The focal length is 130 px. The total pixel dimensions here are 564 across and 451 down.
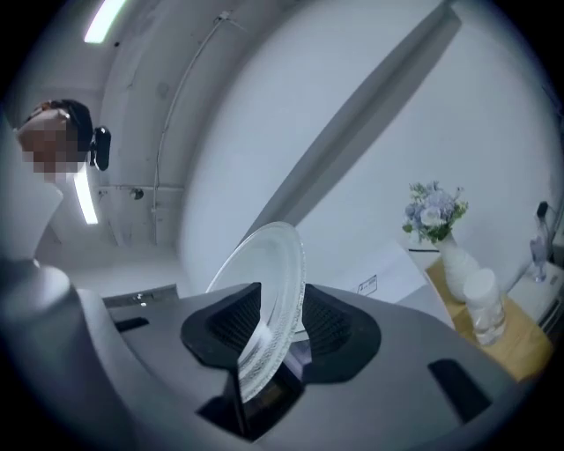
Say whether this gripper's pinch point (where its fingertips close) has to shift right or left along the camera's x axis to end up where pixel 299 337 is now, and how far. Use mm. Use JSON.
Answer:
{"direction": "right", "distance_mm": 49}

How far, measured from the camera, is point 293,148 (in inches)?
23.43

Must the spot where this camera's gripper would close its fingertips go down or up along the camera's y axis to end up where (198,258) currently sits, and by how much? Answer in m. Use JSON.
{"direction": "down", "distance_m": 0.406}

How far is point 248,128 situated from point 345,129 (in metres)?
0.637

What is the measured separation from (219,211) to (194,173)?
92.5 centimetres

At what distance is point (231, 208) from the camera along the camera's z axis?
945 millimetres

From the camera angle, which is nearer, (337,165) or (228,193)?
(337,165)

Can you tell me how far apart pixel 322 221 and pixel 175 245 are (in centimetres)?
315.6

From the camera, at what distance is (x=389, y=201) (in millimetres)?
489

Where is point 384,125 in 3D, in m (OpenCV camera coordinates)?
(0.490, -0.463, 0.453)

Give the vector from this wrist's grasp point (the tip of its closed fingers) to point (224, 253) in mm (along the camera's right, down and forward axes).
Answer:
(-479, 207, 949)

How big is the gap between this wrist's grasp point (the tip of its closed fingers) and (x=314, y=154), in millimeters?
651

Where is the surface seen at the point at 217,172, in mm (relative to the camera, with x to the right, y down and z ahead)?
(-578, -450, 1080)

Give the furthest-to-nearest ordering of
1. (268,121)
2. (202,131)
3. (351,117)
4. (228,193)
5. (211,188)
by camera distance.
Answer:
(202,131) → (211,188) → (228,193) → (268,121) → (351,117)

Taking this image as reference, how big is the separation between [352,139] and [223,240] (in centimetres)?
112.5

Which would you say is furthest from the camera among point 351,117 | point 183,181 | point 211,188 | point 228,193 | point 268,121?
point 183,181

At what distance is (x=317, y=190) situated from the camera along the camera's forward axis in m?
0.704

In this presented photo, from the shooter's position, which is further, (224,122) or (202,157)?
(202,157)

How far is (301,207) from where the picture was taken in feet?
2.530

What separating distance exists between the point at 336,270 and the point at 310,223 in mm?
296

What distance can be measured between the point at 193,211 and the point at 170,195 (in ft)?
2.522

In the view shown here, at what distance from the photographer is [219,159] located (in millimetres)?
1050

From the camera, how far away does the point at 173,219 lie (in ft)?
7.034

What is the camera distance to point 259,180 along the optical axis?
29.41 inches

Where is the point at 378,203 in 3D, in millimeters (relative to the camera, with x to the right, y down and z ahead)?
(438, -88, 522)

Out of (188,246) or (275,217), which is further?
(188,246)

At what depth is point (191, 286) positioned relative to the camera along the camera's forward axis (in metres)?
1.938
